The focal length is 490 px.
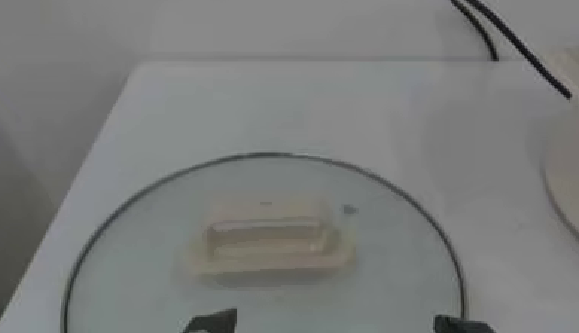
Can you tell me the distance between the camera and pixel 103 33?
0.567m

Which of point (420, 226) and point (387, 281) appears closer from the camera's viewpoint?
point (387, 281)

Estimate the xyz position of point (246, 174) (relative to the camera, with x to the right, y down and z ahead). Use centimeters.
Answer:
(-3.6, 0.8, 42.2)

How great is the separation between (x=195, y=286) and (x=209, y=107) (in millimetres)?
237

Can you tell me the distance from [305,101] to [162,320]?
11.67 inches

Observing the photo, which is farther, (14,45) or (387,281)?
(14,45)

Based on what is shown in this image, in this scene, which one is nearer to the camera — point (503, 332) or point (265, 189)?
point (503, 332)

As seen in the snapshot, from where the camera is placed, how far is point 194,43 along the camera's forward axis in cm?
58.3

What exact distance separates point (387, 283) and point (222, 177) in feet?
0.551

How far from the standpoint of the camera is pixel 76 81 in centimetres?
59.4

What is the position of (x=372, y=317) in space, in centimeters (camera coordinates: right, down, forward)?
(5.4, 9.8, 30.9)

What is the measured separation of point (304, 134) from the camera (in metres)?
0.482

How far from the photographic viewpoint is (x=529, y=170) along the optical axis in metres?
0.442

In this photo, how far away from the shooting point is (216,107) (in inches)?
20.34

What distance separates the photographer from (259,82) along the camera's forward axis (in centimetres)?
56.1

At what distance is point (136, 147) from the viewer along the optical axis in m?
0.461

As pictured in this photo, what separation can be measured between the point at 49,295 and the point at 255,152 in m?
0.203
